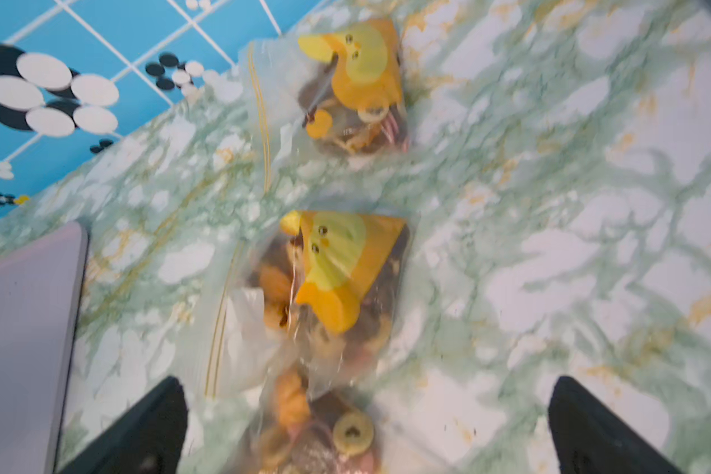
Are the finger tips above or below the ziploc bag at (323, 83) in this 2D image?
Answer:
below
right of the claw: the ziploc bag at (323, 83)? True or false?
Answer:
false
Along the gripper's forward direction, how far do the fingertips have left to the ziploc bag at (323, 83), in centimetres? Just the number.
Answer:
31.3
